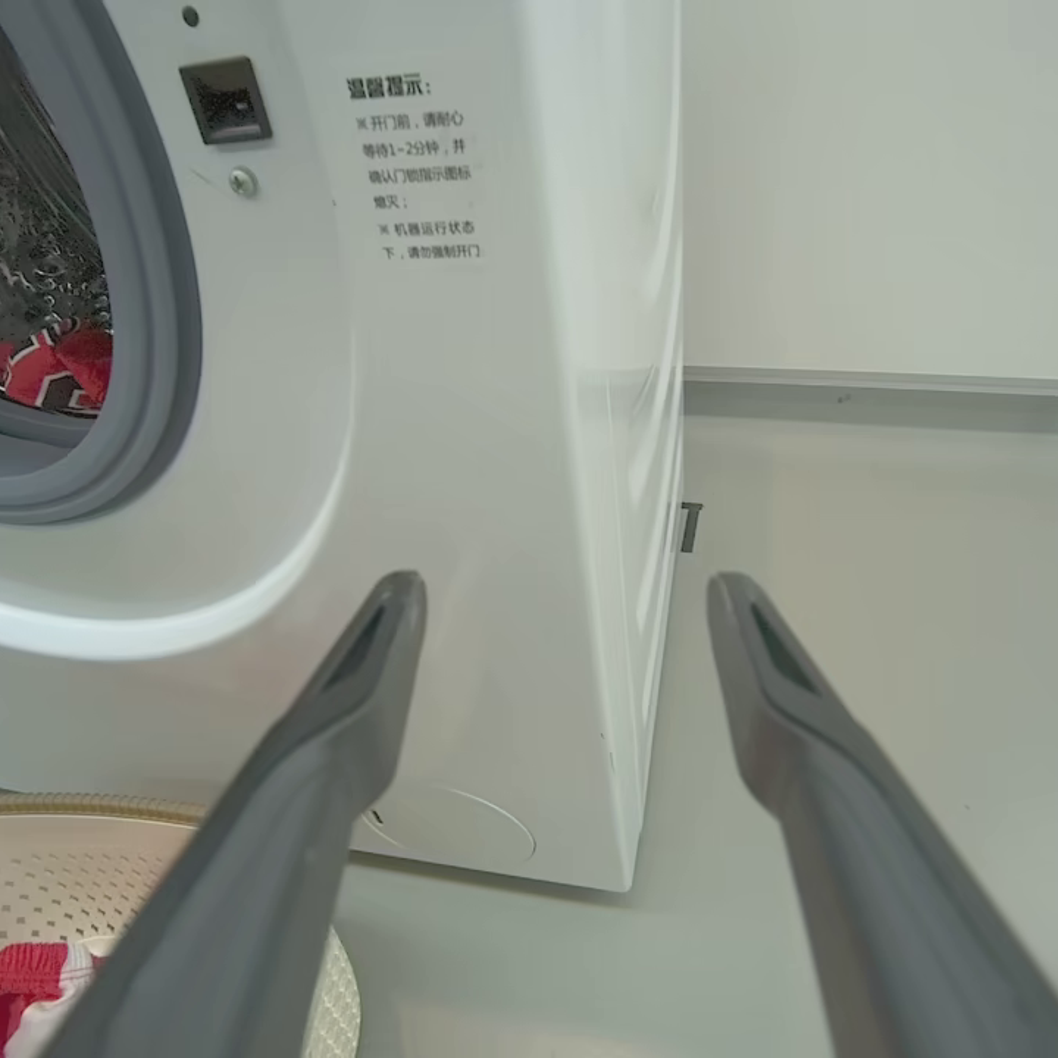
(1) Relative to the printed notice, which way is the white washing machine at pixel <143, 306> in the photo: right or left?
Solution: left
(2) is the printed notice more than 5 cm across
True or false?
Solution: false
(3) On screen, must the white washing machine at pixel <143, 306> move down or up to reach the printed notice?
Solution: up
